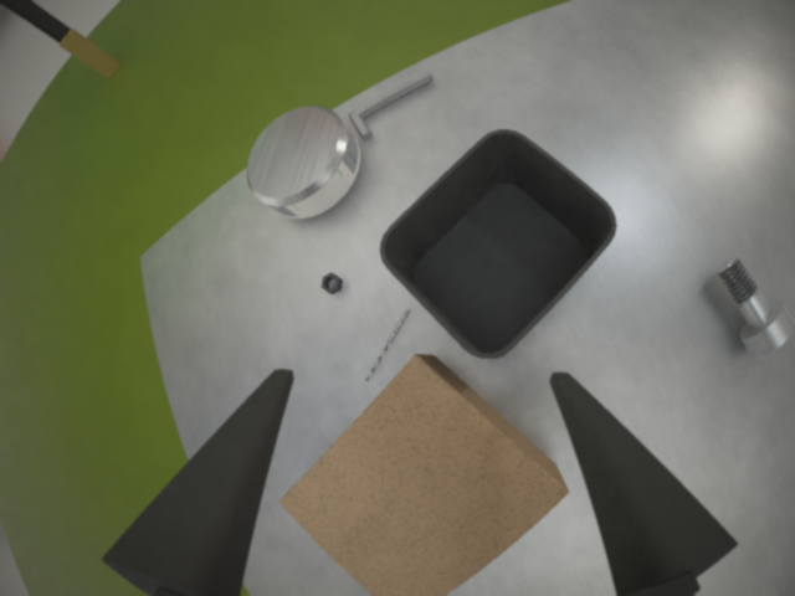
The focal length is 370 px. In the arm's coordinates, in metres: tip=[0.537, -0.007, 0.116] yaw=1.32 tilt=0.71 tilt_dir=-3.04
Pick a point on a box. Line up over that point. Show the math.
Box: at (424, 487)
Spot straight below the gripper: (461, 370)
Offset right in the picture ≈ -0.010 m
Offset up in the picture ≈ -0.057 m
Picture right, in the arm's axes = (cos(yaw), sin(yaw)) = (cos(1.32), sin(1.32)) = (0.248, 0.969)
Picture up, in the arm's axes = (-sin(yaw), cos(yaw)) = (-0.969, 0.248)
Move = offset right × picture right + offset up × picture up = -0.010 × (0.248, 0.969) + (-0.057) × (-0.969, 0.248) = (0.053, -0.024) m
Target = tip + move = (0.537, -0.007) + (0.053, -0.024) = (0.590, -0.031) m
Distance to move = √(0.053² + (-0.024)²) = 0.058 m
Lined up already (within 0.02 m)? 0.058 ≥ 0.02, so no
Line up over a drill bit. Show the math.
Drill bit: at (389, 342)
Spot straight below the gripper: (461, 370)
Offset right in the picture ≈ -0.046 m
Offset up in the picture ≈ 0.017 m
Picture right, in the arm's axes = (cos(yaw), sin(yaw)) = (cos(1.32), sin(1.32)) = (0.248, 0.969)
Picture up, in the arm's axes = (-sin(yaw), cos(yaw)) = (-0.969, 0.248)
Move = offset right × picture right + offset up × picture up = -0.046 × (0.248, 0.969) + 0.017 × (-0.969, 0.248) = (-0.028, -0.040) m
Target = tip + move = (0.537, -0.007) + (-0.028, -0.040) = (0.509, -0.047) m
Distance to move = √((-0.028)² + (-0.040)²) = 0.049 m
Lined up already (within 0.02 m)? 0.049 ≥ 0.02, so no
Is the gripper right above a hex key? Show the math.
Hex key: at (383, 102)
Spot straight below the gripper: (461, 370)
Offset right in the picture ≈ -0.054 m
Offset up in the picture ≈ 0.200 m
Picture right, in the arm's axes = (cos(yaw), sin(yaw)) = (cos(1.32), sin(1.32)) = (0.248, 0.969)
Picture up, in the arm's axes = (-sin(yaw), cos(yaw)) = (-0.969, 0.248)
Move = offset right × picture right + offset up × picture up = -0.054 × (0.248, 0.969) + 0.200 × (-0.969, 0.248) = (-0.207, -0.003) m
Target = tip + move = (0.537, -0.007) + (-0.207, -0.003) = (0.330, -0.010) m
Distance to move = √((-0.207)² + (-0.003)²) = 0.207 m
Lined up (within 0.02 m)? 0.207 ≥ 0.02, so no
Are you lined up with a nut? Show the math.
Nut: at (328, 279)
Spot straight below the gripper: (461, 370)
Offset right in the picture ≈ -0.091 m
Offset up in the picture ≈ 0.059 m
Picture right, in the arm's axes = (cos(yaw), sin(yaw)) = (cos(1.32), sin(1.32)) = (0.248, 0.969)
Picture up, in the arm's axes = (-sin(yaw), cos(yaw)) = (-0.969, 0.248)
Move = offset right × picture right + offset up × picture up = -0.091 × (0.248, 0.969) + 0.059 × (-0.969, 0.248) = (-0.080, -0.074) m
Target = tip + move = (0.537, -0.007) + (-0.080, -0.074) = (0.457, -0.081) m
Distance to move = √((-0.080)² + (-0.074)²) = 0.109 m
Lined up (within 0.02 m)? 0.109 ≥ 0.02, so no
